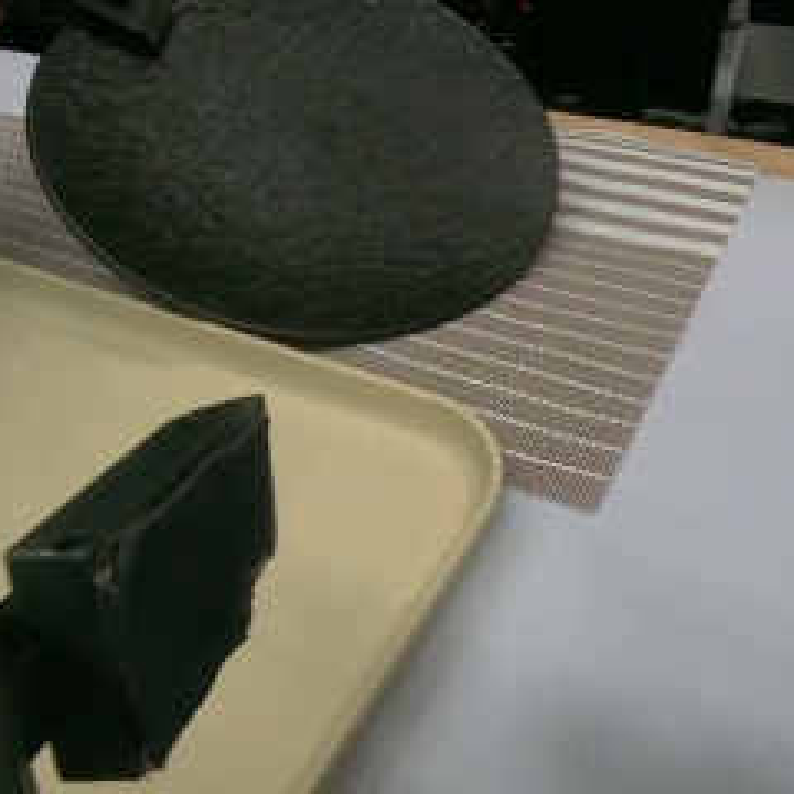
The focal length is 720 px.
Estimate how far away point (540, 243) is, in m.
0.304
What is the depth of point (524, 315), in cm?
27.1
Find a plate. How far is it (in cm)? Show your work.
Location: (299, 150)
Edges: (38, 173), (557, 173)
Size in pixels = 557 - 38 = 519 px
Real size ~ 21.3 cm
Distance from the camera = focal length * real size / size in pixels = 720 * 21.3 / 519 = 29.5 cm
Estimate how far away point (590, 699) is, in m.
0.159
